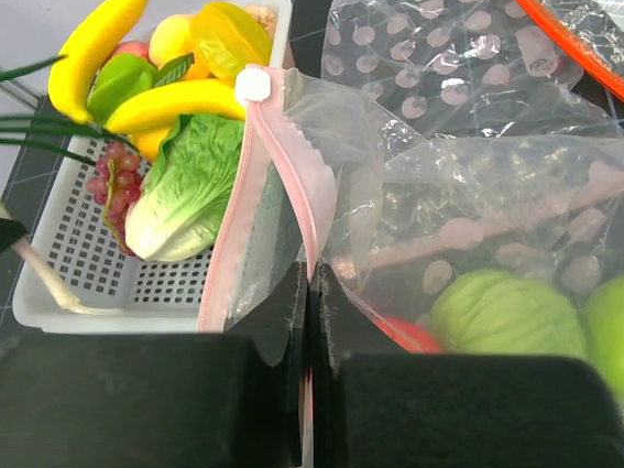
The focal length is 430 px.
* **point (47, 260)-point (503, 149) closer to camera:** Point (503, 149)
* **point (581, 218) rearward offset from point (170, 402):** 28.8 centimeters
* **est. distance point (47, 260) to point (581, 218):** 49.0 centimeters
